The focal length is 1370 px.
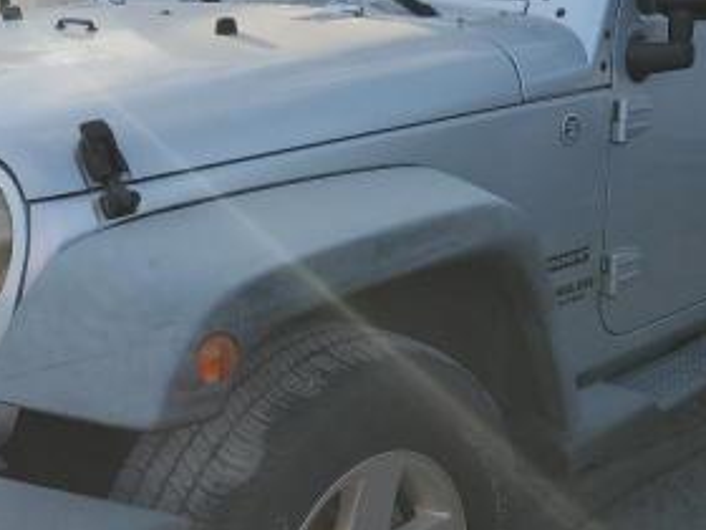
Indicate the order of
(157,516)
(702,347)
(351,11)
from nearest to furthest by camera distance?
1. (157,516)
2. (351,11)
3. (702,347)

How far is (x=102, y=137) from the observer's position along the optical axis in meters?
2.06

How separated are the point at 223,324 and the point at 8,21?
5.34ft

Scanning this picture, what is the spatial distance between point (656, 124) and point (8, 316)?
1.74 meters

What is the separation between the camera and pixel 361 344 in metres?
2.26

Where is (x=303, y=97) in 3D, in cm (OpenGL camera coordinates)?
(-9, 30, -244)

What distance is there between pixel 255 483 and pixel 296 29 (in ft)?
3.74

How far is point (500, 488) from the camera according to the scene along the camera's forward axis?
8.43 feet

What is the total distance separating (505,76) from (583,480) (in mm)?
1351

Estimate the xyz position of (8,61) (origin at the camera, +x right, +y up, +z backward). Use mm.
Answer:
(-665, 393, -2606)

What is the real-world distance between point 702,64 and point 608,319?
0.68 meters

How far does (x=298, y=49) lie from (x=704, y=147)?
1251 mm

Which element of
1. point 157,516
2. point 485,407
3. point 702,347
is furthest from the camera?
point 702,347

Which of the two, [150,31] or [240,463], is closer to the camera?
[240,463]

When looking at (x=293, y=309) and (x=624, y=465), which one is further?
(x=624, y=465)

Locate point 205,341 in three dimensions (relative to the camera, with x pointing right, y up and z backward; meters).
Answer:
(-0.21, -0.11, -1.93)

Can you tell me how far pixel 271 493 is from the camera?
81.2 inches

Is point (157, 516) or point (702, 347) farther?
point (702, 347)

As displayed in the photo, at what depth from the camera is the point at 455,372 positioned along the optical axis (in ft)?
7.90

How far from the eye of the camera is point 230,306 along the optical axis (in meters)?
1.96

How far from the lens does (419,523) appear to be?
2457 mm

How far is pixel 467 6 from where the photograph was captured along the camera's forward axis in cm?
310

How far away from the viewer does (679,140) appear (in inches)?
130
